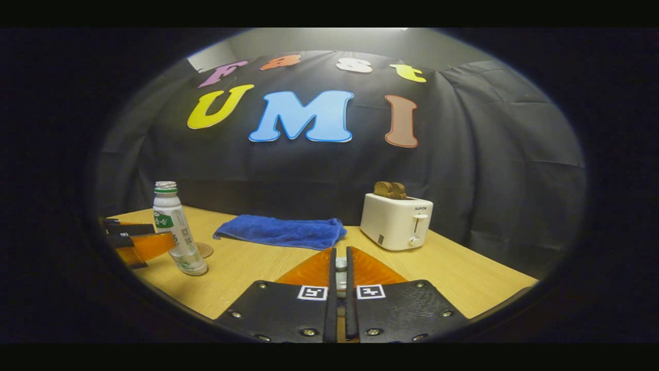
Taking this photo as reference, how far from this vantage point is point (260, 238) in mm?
359

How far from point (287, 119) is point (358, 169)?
31.5 cm

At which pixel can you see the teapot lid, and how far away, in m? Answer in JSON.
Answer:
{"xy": [341, 265], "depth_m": 0.111}

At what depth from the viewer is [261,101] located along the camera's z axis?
0.43m

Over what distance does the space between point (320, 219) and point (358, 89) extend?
0.58 meters

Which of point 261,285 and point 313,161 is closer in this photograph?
point 261,285

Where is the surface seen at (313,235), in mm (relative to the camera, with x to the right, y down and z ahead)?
(-43, 114, 406)

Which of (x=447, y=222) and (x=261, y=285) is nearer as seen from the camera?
(x=261, y=285)

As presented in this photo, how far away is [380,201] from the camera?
1.357 ft

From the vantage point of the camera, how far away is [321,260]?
11.5 centimetres

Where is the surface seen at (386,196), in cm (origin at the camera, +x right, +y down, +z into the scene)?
(16.2, -0.6, 43.0)

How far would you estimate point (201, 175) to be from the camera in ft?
1.56

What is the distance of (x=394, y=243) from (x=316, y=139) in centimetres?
42.2

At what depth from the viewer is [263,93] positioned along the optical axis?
1.372ft

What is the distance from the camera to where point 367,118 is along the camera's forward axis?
0.47 metres

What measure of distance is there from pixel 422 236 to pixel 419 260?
3.08 inches

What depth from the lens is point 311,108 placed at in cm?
45.1

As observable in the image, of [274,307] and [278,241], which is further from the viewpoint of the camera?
[278,241]
